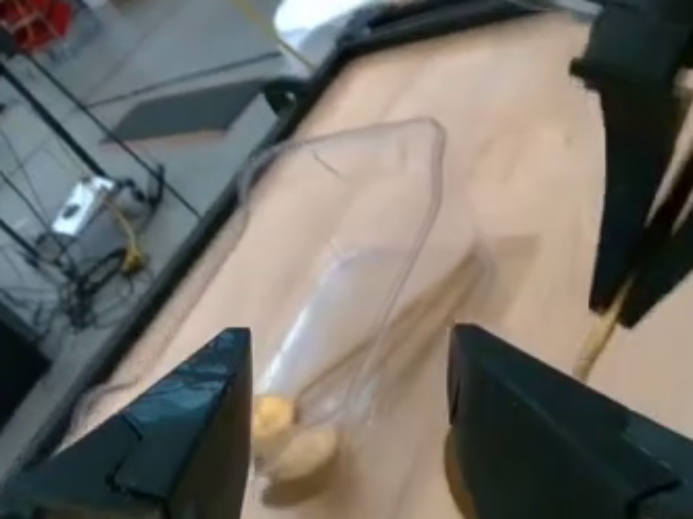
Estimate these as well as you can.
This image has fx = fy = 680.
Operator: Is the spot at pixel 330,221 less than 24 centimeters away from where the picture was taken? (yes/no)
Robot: no
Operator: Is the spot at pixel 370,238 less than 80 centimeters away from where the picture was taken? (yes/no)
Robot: yes
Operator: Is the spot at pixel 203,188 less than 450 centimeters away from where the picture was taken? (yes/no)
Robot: yes
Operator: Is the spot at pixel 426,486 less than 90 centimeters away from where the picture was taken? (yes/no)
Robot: yes
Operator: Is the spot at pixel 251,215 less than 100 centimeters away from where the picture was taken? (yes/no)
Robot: yes
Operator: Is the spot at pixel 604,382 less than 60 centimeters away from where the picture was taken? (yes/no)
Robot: yes
